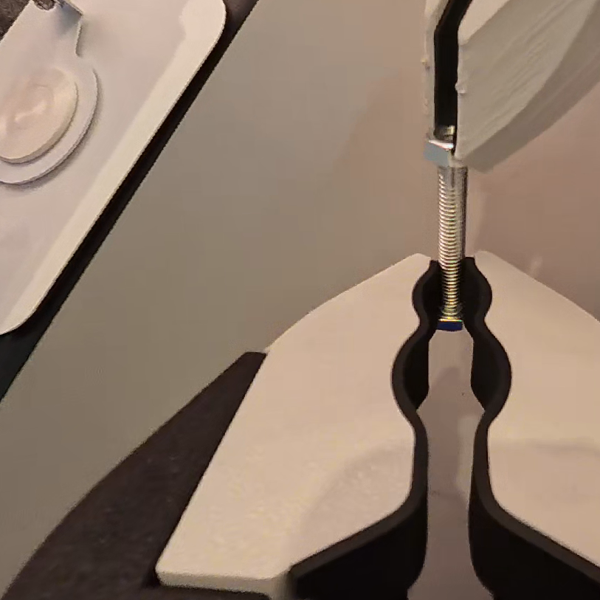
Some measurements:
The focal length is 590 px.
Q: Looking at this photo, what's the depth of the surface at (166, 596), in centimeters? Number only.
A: 6.8
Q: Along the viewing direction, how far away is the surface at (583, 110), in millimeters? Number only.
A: 226
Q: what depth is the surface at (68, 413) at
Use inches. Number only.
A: 12.9
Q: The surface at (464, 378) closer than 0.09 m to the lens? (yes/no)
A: No
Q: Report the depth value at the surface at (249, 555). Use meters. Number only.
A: 0.069
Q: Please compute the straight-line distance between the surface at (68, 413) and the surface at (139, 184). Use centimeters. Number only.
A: 12.2
